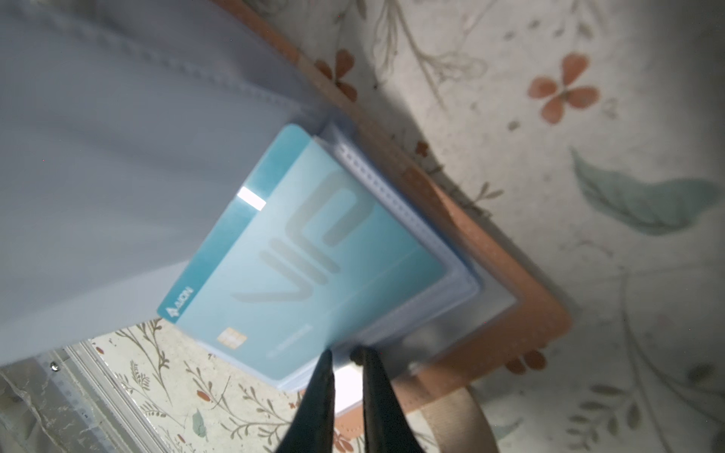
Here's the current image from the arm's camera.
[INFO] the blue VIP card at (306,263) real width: 0.054 m
